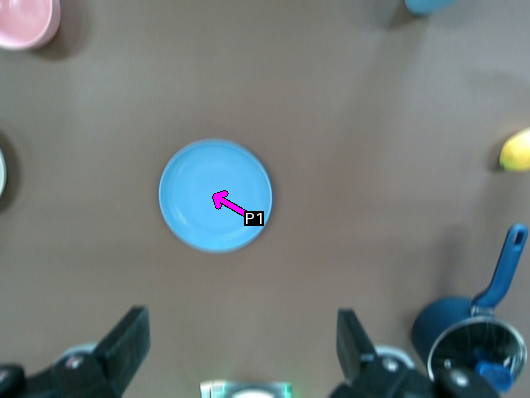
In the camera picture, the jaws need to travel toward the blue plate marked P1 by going up.
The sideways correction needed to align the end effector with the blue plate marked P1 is 7.9 cm to the left.
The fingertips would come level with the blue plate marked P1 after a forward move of 42.9 cm.
